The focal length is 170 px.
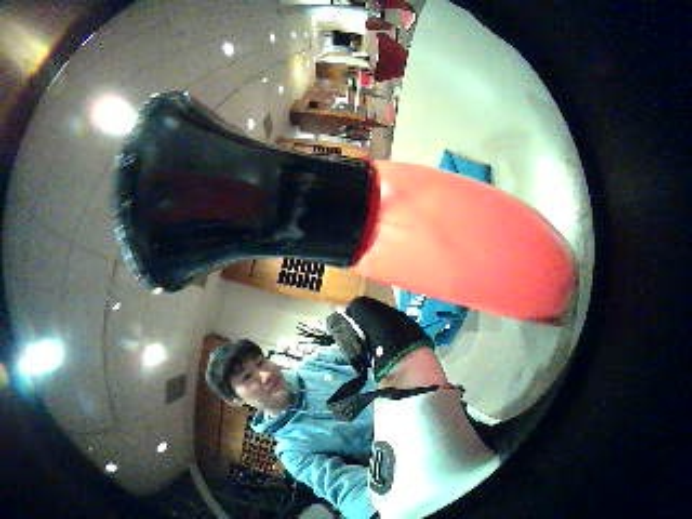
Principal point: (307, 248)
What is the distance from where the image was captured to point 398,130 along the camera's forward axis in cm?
52.9

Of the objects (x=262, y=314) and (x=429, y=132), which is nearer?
(x=429, y=132)

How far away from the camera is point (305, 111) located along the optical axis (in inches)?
180.06

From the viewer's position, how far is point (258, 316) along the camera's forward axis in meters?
3.396

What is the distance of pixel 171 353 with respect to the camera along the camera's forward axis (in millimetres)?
2139

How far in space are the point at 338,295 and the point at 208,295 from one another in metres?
2.681

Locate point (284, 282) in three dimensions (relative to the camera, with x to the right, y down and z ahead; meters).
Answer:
(-0.455, 0.695, 3.360)

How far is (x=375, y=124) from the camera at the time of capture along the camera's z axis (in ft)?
5.376

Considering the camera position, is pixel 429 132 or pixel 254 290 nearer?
pixel 429 132

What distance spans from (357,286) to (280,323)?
1.778m

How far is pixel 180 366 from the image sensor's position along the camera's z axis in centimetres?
233.7

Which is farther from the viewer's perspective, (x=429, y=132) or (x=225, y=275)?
(x=225, y=275)

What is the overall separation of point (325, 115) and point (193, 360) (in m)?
7.662

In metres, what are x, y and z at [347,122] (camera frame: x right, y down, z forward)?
(1.280, -4.024, 4.443)

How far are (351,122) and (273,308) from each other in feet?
18.897

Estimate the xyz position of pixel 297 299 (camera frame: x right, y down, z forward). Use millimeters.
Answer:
(-196, 1077, 3415)

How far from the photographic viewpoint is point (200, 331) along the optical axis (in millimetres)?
2969

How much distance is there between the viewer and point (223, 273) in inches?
138.66

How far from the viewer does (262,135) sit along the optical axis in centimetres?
384.8

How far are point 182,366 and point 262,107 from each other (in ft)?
20.315

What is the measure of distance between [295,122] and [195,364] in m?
7.777
